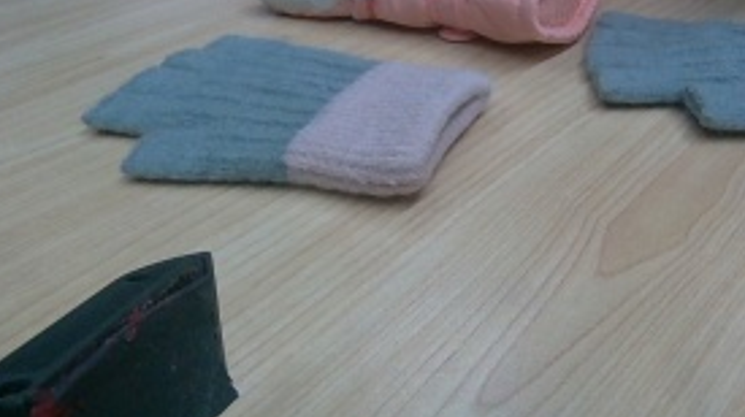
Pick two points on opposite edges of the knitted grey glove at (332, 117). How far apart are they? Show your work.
True size ≈ 15.6 cm
Endpoints: (102, 102), (467, 126)
Size in the image = √((467 - 102)² + (126 - 102)²) = 366 px
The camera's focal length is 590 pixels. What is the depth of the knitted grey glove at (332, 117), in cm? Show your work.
Depth = focal length · true size / size in the image = 590 · 15.6 / 366 = 25.1 cm
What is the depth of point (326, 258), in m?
0.18
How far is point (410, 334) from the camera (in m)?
0.16
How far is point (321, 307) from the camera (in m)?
0.17
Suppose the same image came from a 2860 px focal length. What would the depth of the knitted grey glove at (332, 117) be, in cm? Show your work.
Depth = focal length · true size / size in the image = 2860 · 15.6 / 366 = 121.9 cm
